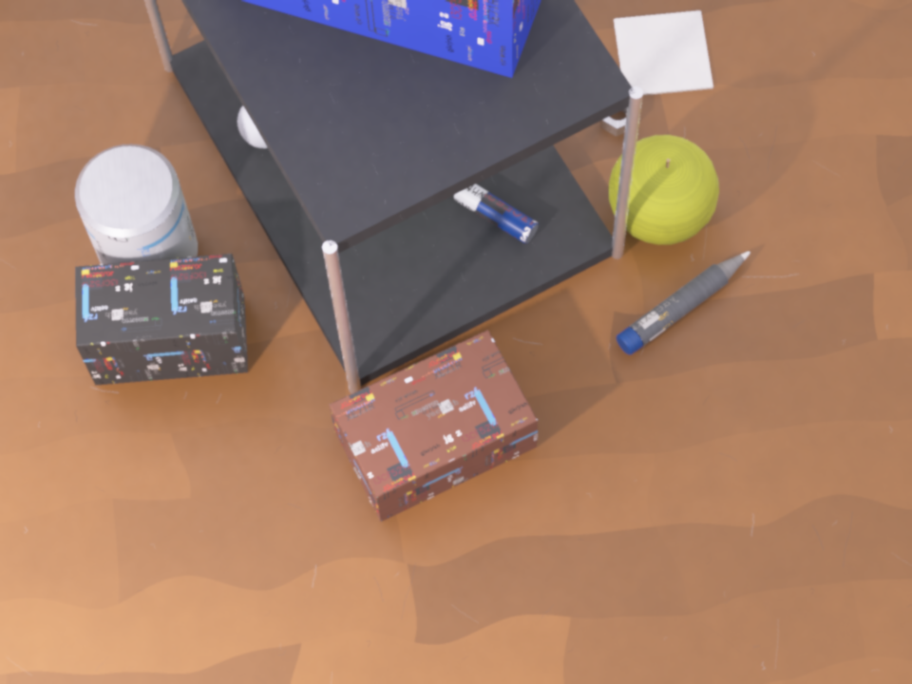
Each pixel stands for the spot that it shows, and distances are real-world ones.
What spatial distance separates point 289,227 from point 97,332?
0.180 meters

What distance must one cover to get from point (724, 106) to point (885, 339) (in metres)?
0.225

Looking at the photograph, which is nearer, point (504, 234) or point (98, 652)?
point (98, 652)

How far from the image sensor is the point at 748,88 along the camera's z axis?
165.4cm

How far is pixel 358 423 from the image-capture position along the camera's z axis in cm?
149.3

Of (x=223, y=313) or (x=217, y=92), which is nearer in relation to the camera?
(x=223, y=313)

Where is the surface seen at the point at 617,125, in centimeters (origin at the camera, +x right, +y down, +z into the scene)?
(12.3, -16.6, 162.8)

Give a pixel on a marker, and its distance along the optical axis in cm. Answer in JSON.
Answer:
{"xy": [678, 304], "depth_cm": 156.6}

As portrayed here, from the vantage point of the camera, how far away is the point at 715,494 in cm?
152.8

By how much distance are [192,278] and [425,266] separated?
179 millimetres

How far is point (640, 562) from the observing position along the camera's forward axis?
151.0cm

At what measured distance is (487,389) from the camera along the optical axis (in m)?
1.501

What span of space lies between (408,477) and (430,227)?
217 mm

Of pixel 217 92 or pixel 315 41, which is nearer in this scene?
pixel 315 41

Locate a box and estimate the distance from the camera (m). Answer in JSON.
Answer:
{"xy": [161, 319], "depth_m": 1.504}

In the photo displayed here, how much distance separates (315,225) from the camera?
1.346 metres

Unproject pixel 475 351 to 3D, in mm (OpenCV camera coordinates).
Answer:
(14, 7, 1512)

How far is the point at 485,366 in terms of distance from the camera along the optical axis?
4.947 ft

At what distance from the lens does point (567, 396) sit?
155.9cm
